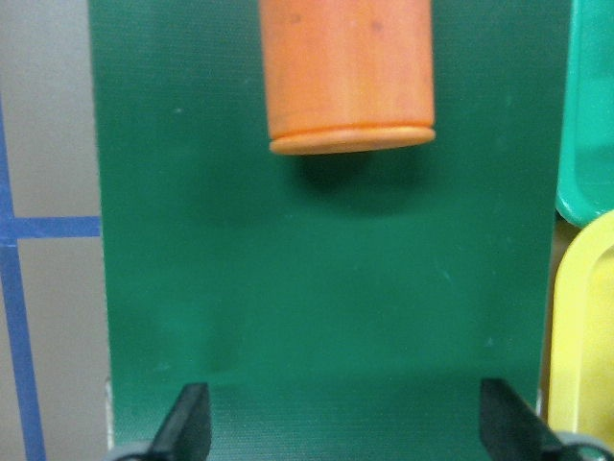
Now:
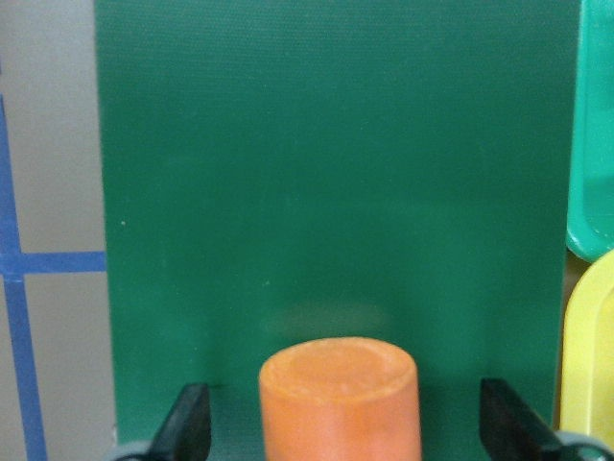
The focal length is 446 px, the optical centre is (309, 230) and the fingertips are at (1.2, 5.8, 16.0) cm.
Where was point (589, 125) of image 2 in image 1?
[582, 93]
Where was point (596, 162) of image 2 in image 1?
[589, 131]
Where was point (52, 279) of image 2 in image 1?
[46, 243]
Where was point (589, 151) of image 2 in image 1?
[582, 119]
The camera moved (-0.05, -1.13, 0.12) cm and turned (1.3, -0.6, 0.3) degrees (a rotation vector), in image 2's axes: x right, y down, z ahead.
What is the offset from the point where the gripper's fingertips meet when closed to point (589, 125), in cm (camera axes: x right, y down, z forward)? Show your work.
Same point in image 1: (582, 93)
Lens distortion: small
Corrected for the turn = (582, 93) rotated by (-1.3, 0.6, -0.3) degrees = (586, 102)
Disparity in y = 102 − 125 = -23 px
Pixels from centre = 102 − 230 = -128 px
Depth = (focal length × move down − pixels from centre × move ahead) / disparity = (446 × (-1.13) − (-128) × 0.12) / (-23) = (-503.98 − (-15.36)) / (-23) = -488.62 / (-23) = 21.2 cm
Right of the camera = (x − centre x) × depth / focal length = (589 − 309) × 21.2 / 446 = 13.3 cm
Down from the camera = (y − centre y) × depth / focal length = (125 − 230) × 21.2 / 446 = -5.0 cm
From the fingertips = (right, down, depth) − fingertips = (13.3, -5.0, 21.2) − (1.2, 5.8, 16.0) = (12.1, -10.8, 5.2) cm
Would closing now pinch that exact spot? no
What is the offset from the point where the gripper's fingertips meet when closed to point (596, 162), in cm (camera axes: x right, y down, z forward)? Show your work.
Same point in image 1: (589, 131)
Lens distortion: small
Corrected for the turn = (589, 131) rotated by (-1.3, 0.6, -0.3) degrees = (594, 139)
Disparity in y = 139 − 162 = -23 px
Pixels from centre = 139 − 230 = -91 px
Depth = (focal length × move down − pixels from centre × move ahead) / disparity = (446 × (-1.13) − (-91) × 0.12) / (-23) = (-503.98 − (-10.92)) / (-23) = -493.06 / (-23) = 21.4 cm
Right of the camera = (x − centre x) × depth / focal length = (596 − 309) × 21.4 / 446 = 13.8 cm
Down from the camera = (y − centre y) × depth / focal length = (162 − 230) × 21.4 / 446 = -3.3 cm
From the fingertips = (right, down, depth) − fingertips = (13.8, -3.3, 21.4) − (1.2, 5.8, 16.0) = (12.6, -9.1, 5.4) cm
Would closing now pinch that exact spot? no
